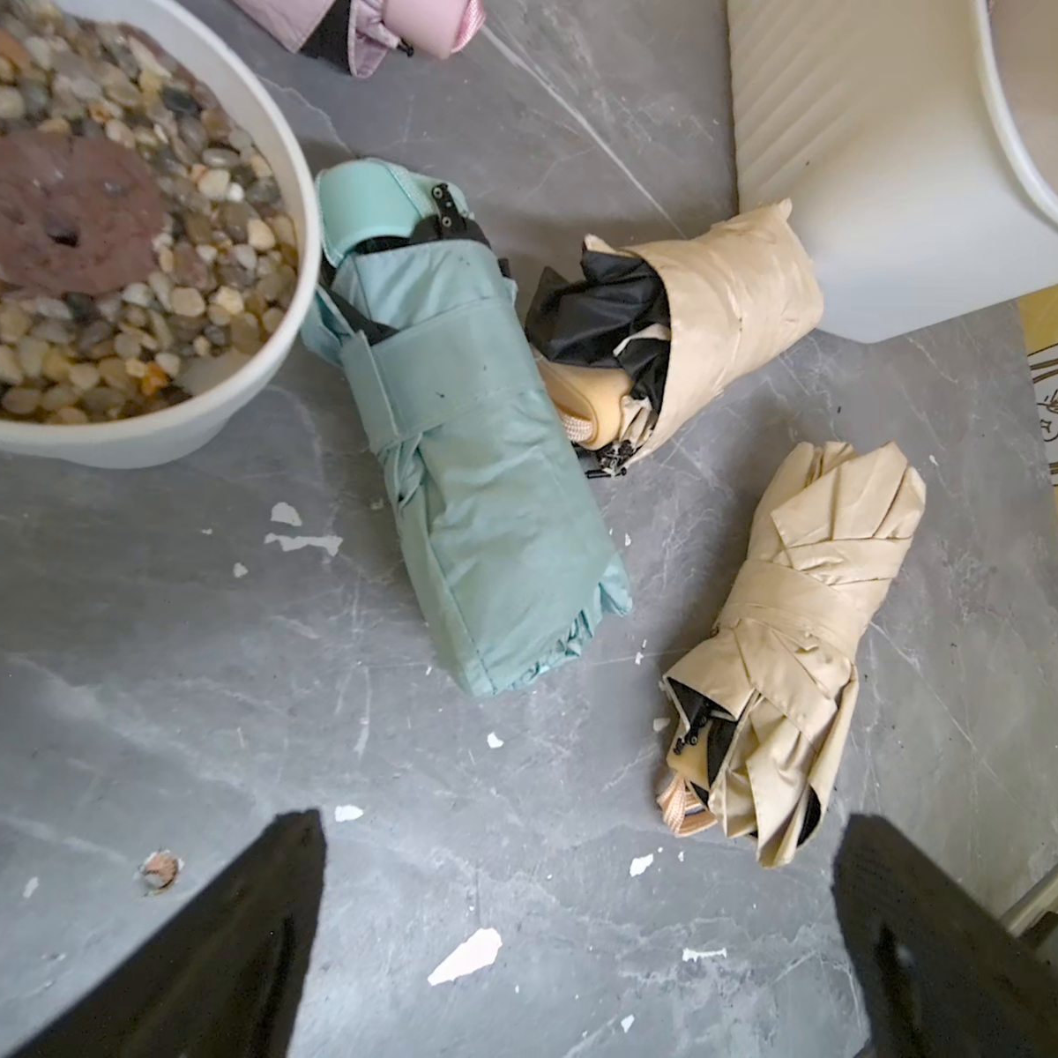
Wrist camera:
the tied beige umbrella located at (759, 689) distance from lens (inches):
9.4
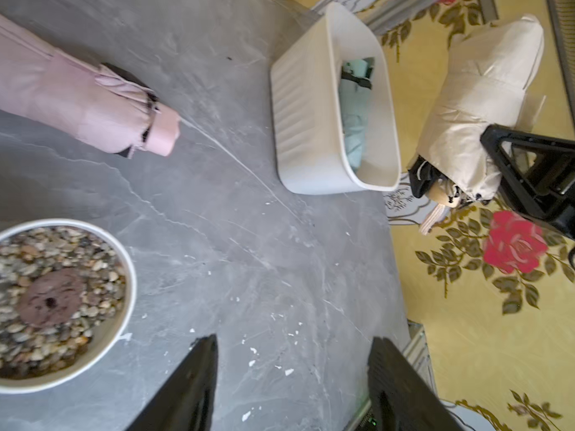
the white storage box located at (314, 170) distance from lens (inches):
14.6
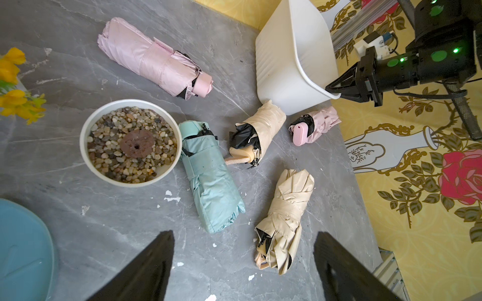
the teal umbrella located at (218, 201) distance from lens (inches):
9.6
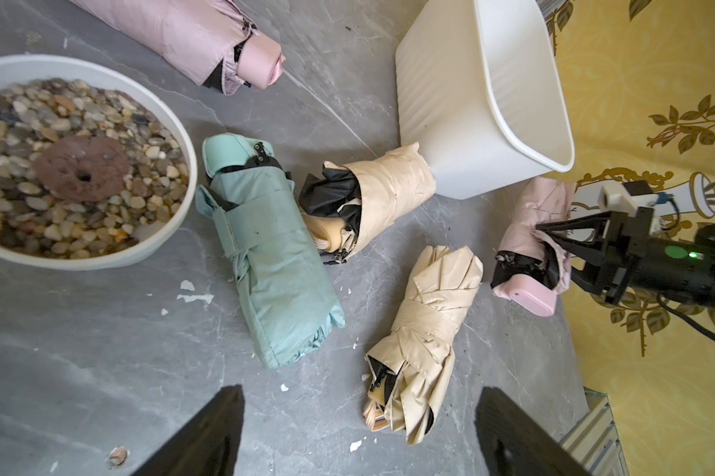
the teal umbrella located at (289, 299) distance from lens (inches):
7.8
